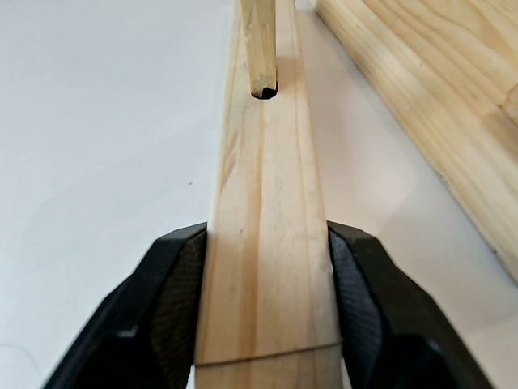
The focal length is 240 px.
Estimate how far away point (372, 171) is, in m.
0.112
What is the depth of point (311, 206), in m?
0.085
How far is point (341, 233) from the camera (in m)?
0.074
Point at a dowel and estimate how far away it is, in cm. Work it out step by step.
Position in the image: (261, 40)
Edges: (246, 50), (275, 49)
Size in the image = sqrt((275 - 246)**2 + (50 - 49)**2) = 29 px
Physical size ~ 1.2 cm
Depth = focal length * physical size / size in the image = 240 * 1.2 / 29 = 9.9 cm
